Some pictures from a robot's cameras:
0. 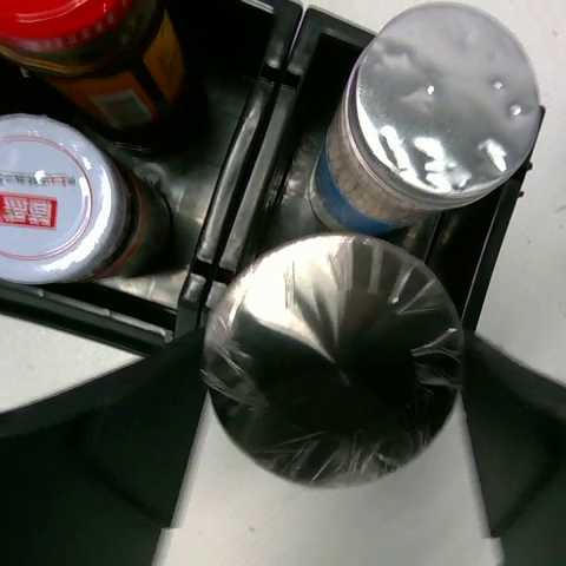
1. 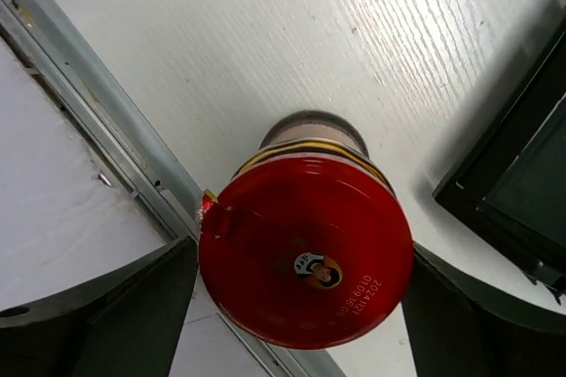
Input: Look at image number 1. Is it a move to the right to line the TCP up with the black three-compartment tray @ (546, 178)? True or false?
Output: true
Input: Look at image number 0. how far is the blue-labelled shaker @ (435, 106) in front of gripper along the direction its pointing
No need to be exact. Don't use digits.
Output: four centimetres
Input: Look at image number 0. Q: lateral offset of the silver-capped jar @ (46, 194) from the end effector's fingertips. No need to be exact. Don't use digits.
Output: left eleven centimetres
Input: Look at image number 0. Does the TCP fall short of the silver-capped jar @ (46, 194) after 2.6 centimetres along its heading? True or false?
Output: true
